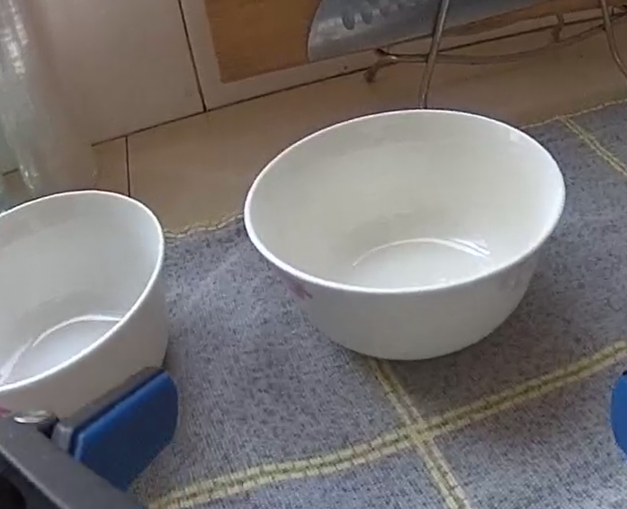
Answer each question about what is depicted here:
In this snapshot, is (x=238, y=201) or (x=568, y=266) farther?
(x=238, y=201)

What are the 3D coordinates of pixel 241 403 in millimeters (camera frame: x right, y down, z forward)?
(-26, 53, 235)

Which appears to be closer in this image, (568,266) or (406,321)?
(406,321)

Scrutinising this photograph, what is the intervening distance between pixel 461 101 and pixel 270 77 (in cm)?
13.0

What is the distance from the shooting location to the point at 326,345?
10.08 inches

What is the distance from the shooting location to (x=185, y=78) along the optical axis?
1.390ft

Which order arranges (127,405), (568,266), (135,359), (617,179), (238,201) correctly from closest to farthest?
(127,405) → (135,359) → (568,266) → (617,179) → (238,201)

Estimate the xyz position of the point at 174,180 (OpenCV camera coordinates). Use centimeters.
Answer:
(-8.0, -4.1, 37.6)

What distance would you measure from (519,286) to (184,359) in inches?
5.06

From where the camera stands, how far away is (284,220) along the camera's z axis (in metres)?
0.25

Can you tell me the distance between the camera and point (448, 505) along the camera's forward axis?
0.630 ft

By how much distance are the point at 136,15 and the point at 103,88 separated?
0.05 metres

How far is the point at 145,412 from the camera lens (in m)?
0.13

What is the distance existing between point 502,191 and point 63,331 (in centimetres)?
19.3

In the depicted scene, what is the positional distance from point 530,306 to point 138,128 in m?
0.29

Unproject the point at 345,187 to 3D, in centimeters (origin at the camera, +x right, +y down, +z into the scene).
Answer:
(1.3, -2.7, 27.5)

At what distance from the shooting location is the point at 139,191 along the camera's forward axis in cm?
37.3

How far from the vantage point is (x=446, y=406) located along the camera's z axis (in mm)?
222

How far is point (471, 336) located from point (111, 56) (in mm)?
298

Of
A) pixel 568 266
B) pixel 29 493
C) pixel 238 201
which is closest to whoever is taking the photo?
pixel 29 493

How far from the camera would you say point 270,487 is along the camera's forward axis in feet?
0.68

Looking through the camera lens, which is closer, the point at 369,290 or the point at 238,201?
the point at 369,290

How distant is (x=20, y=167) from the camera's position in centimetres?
36.5
